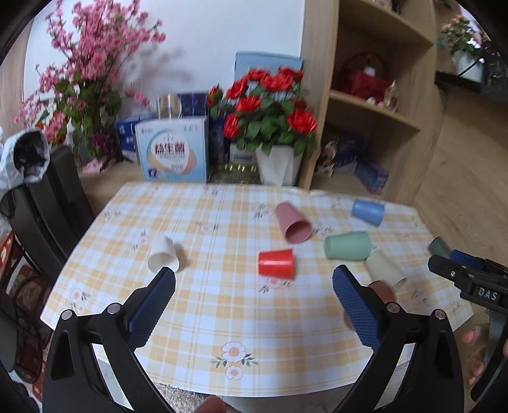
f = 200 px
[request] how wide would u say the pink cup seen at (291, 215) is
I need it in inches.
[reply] ~2.4 inches
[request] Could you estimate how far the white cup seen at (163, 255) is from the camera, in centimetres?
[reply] ~35.5 centimetres
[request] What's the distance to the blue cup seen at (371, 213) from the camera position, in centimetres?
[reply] ~52.6 centimetres
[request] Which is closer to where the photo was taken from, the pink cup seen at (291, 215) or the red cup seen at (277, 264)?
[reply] The red cup
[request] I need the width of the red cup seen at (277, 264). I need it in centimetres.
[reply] ~6.7 centimetres
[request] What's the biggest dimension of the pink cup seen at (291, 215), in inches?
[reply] ~4.5 inches
